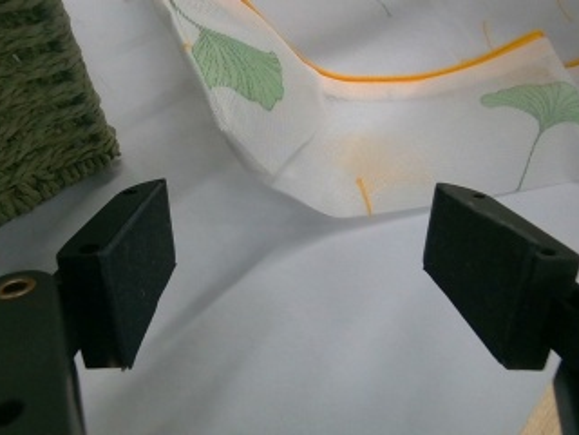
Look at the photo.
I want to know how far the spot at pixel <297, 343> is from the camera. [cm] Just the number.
13.7
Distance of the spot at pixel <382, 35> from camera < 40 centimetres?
Yes.
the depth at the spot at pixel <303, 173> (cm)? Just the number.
17.1
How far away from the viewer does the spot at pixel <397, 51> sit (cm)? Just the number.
22.3
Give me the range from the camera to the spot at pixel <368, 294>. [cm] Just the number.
15.1
